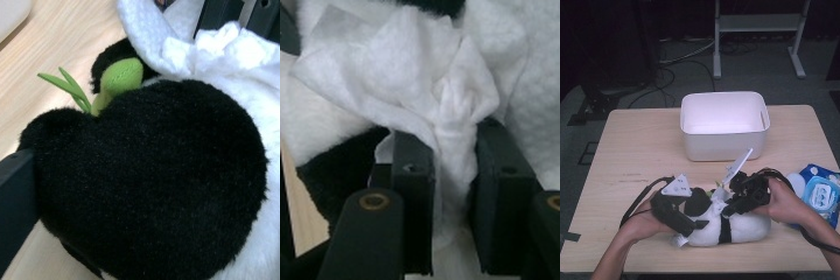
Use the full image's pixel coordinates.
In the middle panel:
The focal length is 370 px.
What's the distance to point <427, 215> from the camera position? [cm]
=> around 7.9 centimeters
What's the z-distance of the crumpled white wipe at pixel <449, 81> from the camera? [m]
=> around 0.086 meters
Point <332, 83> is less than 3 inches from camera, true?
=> no
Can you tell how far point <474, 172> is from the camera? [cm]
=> around 9.0 centimeters
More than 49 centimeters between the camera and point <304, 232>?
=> no
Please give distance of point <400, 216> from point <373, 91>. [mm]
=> around 34 millimeters
